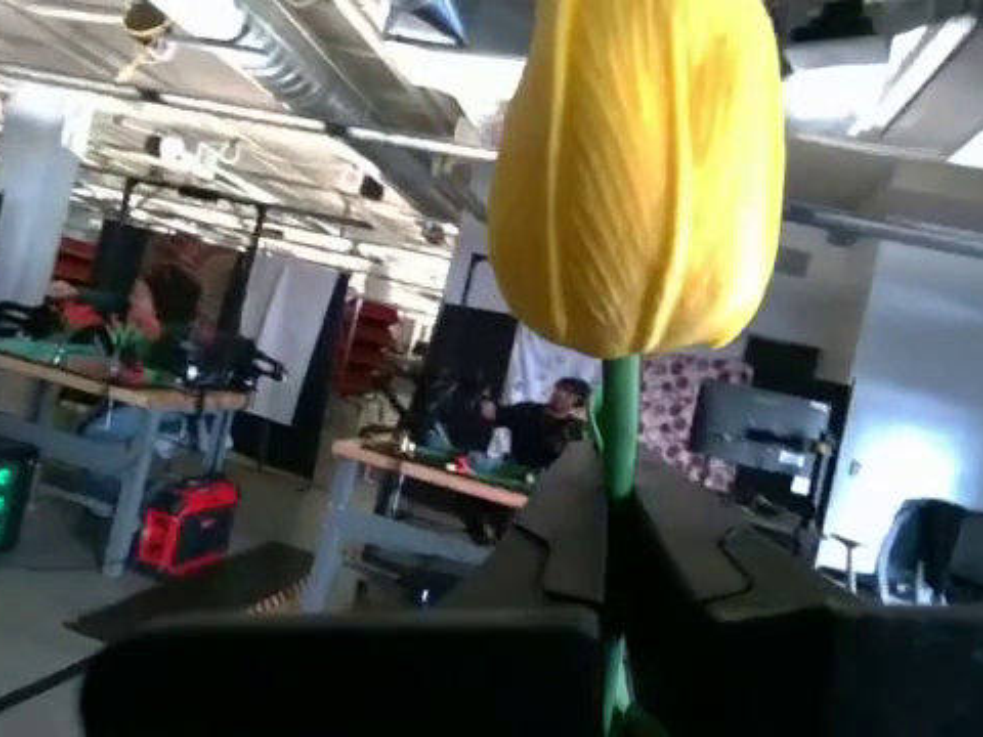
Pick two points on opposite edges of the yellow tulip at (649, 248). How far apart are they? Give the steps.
Real size ≈ 3.9 cm
Edge pixels: (490, 248), (777, 248)
Apparent size = 777 - 490 = 287 px
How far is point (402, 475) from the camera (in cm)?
290.3
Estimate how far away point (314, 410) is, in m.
5.089
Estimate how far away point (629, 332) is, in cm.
8.7
